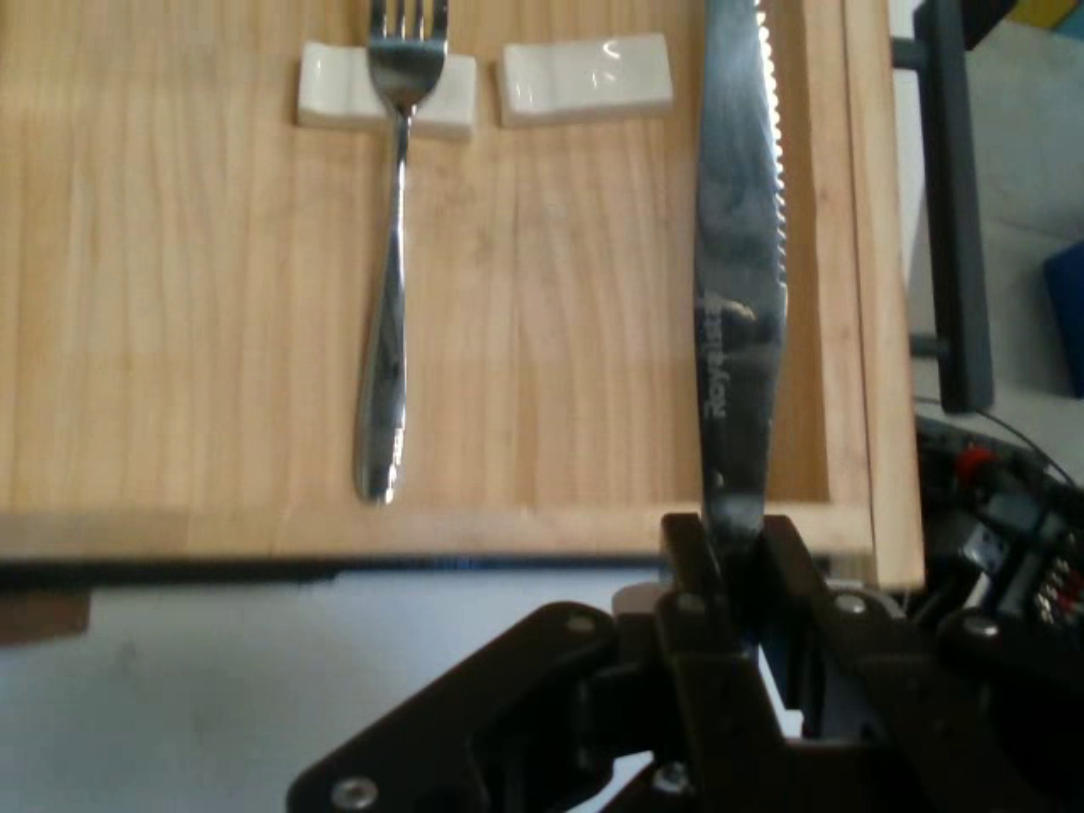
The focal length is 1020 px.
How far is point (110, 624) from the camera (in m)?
0.431
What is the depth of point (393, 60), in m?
0.439
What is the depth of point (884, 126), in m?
0.378
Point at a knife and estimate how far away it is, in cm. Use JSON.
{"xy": [739, 288], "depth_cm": 16.1}
